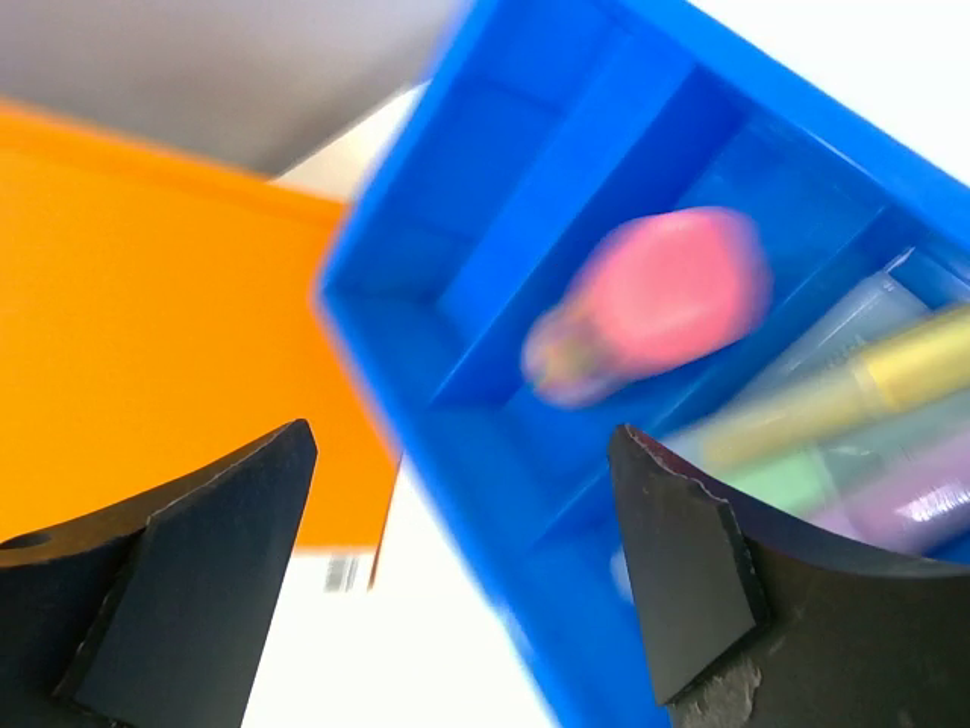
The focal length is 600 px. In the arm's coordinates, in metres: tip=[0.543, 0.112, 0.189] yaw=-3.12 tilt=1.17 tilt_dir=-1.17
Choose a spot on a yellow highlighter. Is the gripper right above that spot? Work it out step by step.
Yellow highlighter: at (911, 370)
Spot straight below the gripper: (707, 447)
Error right in the image ≈ 0.082 m
Error up in the image ≈ 0.026 m
Image right, in the arm's axes = (cos(yaw), sin(yaw)) = (cos(-3.12), sin(-3.12)) = (-1.000, -0.022)
Image up, in the arm's axes = (-sin(yaw), cos(yaw)) = (0.022, -1.000)
Move = error right × image right + error up × image up = 0.082 × (-1.000, -0.022) + 0.026 × (0.022, -1.000) = (-0.081, -0.028) m
Goal = tip + move = (0.543, 0.112) + (-0.081, -0.028) = (0.462, 0.084) m
Distance to move = √((-0.081)² + (-0.028)²) = 0.086 m
Lined up (within 0.02 m)? 0.086 ≥ 0.02, so no
